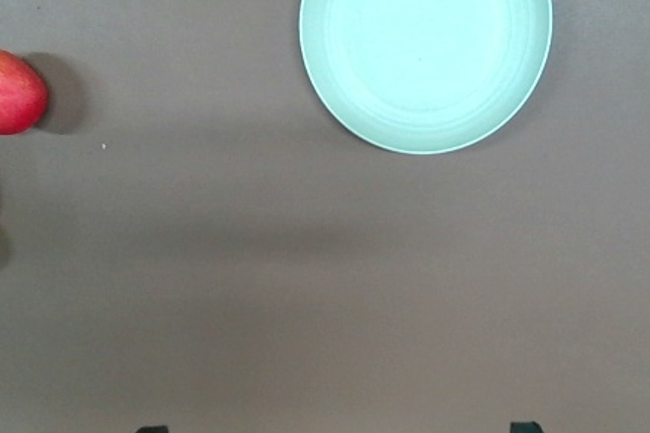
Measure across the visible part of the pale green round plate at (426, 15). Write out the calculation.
Actual size: about 22.6 cm
Edges: (300, 22), (551, 22)
Apparent size = 551 - 300 = 251 px
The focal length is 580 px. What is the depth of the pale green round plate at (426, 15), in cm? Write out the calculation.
Depth = focal length * actual size / apparent size = 580 * 22.6 / 251 = 52.2 cm
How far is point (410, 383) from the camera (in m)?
0.647
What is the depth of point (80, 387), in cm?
68.2
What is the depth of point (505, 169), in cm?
56.6
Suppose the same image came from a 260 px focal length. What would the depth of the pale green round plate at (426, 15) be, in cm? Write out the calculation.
Depth = focal length * actual size / apparent size = 260 * 22.6 / 251 = 23.4 cm
